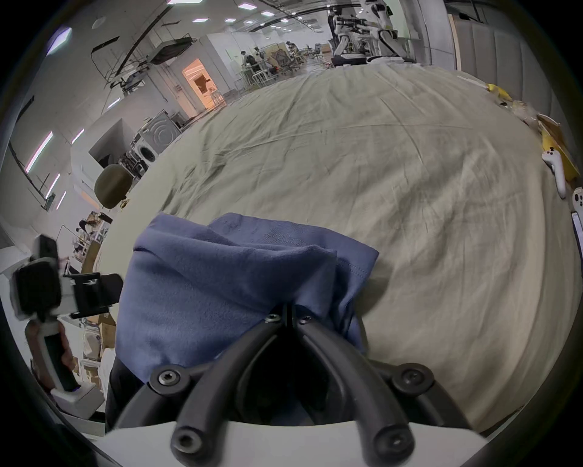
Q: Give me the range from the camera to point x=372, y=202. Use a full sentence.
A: Point x=372, y=202 sits 5.5 in from the camera.
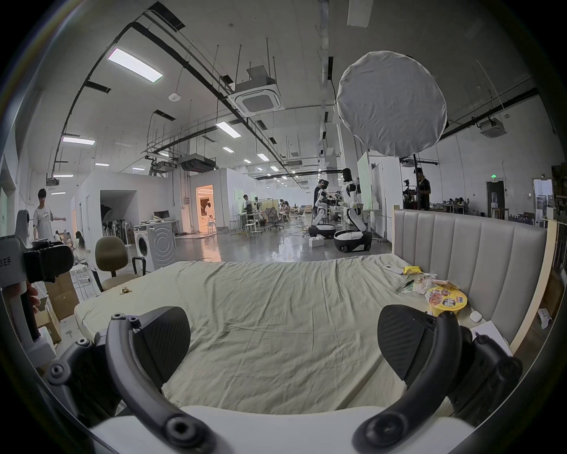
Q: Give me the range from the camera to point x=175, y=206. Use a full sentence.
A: Point x=175, y=206 sits 270.3 in from the camera.
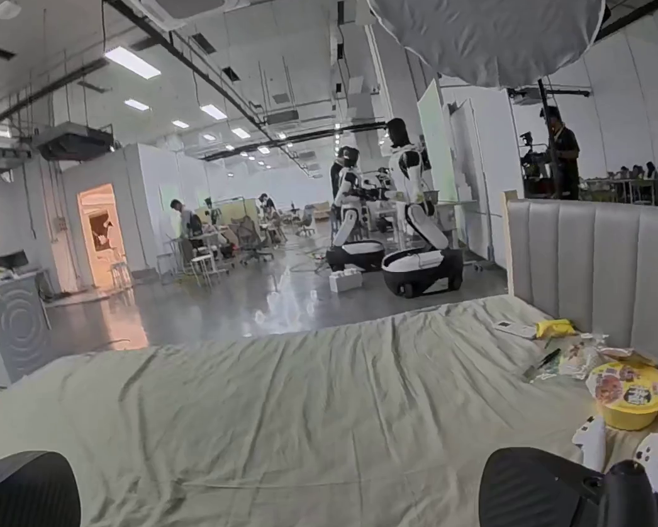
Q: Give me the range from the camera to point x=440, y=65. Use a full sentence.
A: Point x=440, y=65 sits 48.3 in from the camera.
